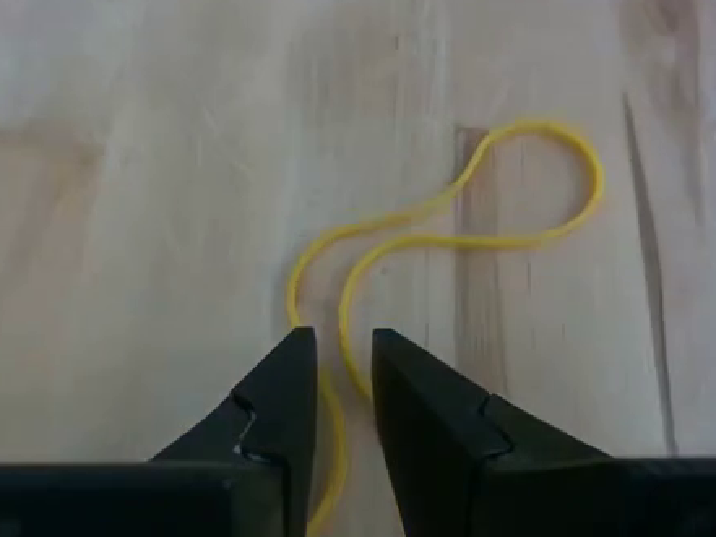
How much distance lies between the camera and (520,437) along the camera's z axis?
0.217 feet

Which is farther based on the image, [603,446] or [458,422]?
[603,446]

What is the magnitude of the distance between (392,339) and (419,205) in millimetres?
41

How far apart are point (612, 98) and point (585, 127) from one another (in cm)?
1.2

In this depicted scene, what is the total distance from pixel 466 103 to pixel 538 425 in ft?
0.308

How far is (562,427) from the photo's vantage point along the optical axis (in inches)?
4.51

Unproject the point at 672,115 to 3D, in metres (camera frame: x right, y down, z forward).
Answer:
(0.080, -0.039, 0.142)

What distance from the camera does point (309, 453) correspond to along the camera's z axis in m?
0.092

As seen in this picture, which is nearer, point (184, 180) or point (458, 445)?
point (458, 445)

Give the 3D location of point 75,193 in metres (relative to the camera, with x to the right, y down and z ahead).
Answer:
(-0.069, -0.018, 0.123)

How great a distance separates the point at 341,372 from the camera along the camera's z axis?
0.114m

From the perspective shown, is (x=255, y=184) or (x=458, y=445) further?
(x=255, y=184)

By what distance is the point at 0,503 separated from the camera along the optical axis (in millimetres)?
31

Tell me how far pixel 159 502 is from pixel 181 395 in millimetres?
82

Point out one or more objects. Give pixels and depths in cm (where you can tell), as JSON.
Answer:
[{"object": "wooden table", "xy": [31, 189], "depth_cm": 12.2}, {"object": "yellow rubber band", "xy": [453, 240]}]

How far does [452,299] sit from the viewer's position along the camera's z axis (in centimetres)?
12.2

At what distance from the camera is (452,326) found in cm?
12.0

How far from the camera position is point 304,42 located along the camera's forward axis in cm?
14.2
